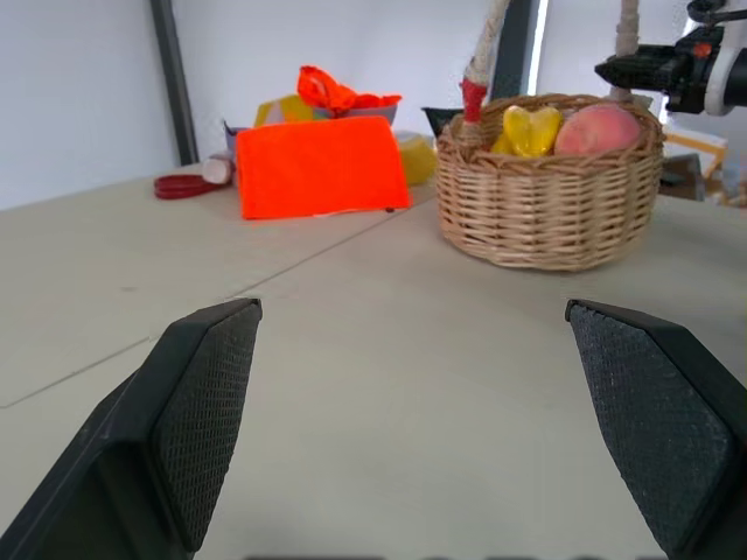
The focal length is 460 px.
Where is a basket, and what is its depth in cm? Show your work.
Location: (551, 212)
Edges: (438, 199), (659, 182)
Size in pixels = √((659 - 438)² + (199 - 182)²) = 222 px
Real size ≈ 18.6 cm
Depth = focal length × real size / size in pixels = 460 × 18.6 / 222 = 38.5 cm
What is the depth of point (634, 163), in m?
0.351
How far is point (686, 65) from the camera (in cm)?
37.5
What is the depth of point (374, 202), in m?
0.546
